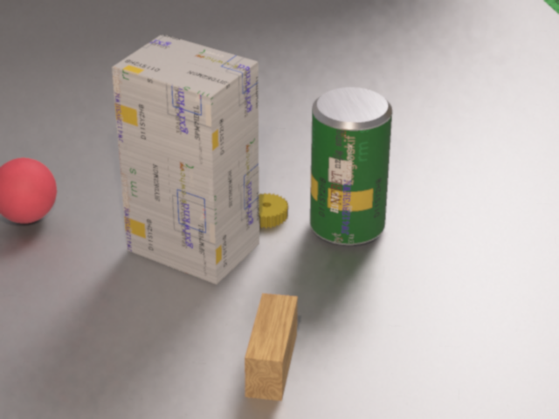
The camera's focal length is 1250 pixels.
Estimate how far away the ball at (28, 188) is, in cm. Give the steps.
Real span ≈ 5.5 cm
Endpoints: (28, 158), (28, 222)
Span in pixels = 222 - 158 = 64 px
Distance = focal length · real span / span in pixels = 1250 · 5.5 / 64 = 107.4 cm
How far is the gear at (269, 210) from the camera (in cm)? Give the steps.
Real span ≈ 2.4 cm
Endpoints: (259, 210), (287, 210)
Span in pixels = 287 - 259 = 28 px
Distance = focal length · real span / span in pixels = 1250 · 2.4 / 28 = 107.1 cm
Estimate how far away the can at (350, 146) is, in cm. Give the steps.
Real span ≈ 13.3 cm
Endpoints: (347, 245), (352, 88)
Span in pixels = √((352 - 347)² + (245 - 88)²) = 157 px
Distance = focal length · real span / span in pixels = 1250 · 13.3 / 157 = 105.9 cm
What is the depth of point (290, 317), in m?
0.930
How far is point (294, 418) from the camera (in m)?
0.896
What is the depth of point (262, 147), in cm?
120.2
